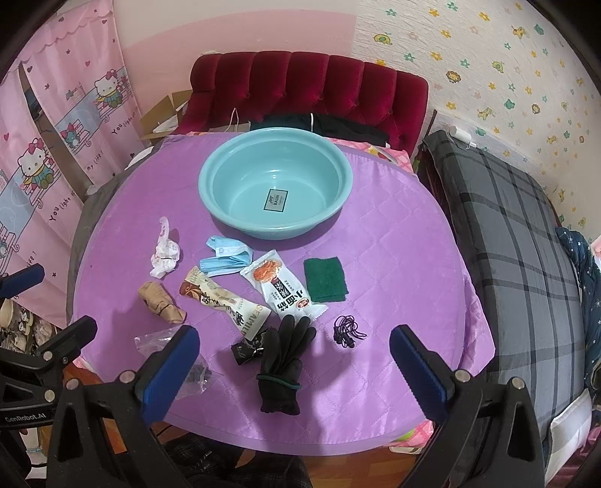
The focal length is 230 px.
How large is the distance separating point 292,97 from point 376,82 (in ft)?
1.375

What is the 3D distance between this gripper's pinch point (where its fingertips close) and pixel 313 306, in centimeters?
21.5

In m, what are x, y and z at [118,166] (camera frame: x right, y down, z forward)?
(-1.134, -0.594, 1.054)

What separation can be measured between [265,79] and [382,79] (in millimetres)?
563

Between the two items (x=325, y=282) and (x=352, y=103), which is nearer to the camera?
(x=325, y=282)

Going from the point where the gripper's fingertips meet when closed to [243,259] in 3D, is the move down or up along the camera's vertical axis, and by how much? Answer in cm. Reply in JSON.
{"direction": "up", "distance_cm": 3.7}

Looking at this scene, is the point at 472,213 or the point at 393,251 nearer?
the point at 393,251

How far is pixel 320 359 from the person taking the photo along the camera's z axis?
0.320m

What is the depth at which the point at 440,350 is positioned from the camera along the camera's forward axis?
31.9 centimetres

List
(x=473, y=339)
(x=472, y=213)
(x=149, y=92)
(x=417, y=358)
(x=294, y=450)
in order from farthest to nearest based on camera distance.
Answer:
1. (x=149, y=92)
2. (x=472, y=213)
3. (x=473, y=339)
4. (x=294, y=450)
5. (x=417, y=358)

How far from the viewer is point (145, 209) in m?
0.432

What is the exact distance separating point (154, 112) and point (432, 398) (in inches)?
61.36

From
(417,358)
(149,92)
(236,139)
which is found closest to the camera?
(417,358)

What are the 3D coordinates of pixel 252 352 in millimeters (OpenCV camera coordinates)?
(-64, 132, 308)

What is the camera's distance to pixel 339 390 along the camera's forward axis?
0.299 meters

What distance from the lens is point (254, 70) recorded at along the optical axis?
0.830m

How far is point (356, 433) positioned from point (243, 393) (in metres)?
0.181

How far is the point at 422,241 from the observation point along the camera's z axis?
1.366 feet

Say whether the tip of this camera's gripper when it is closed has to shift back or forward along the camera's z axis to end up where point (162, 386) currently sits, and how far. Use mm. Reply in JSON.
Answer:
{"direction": "back", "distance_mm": 59}

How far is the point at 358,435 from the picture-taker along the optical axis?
10.46 inches

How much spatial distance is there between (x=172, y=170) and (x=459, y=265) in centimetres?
69.5

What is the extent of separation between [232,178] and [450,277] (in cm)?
47.9

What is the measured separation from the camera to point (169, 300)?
0.335 meters

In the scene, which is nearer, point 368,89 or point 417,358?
point 417,358

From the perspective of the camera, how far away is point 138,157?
921 millimetres

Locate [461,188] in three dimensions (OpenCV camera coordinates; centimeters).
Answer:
(76.2, -33.1, 83.2)

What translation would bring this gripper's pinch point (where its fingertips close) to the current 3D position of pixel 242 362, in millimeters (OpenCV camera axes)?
(-79, 111, 173)
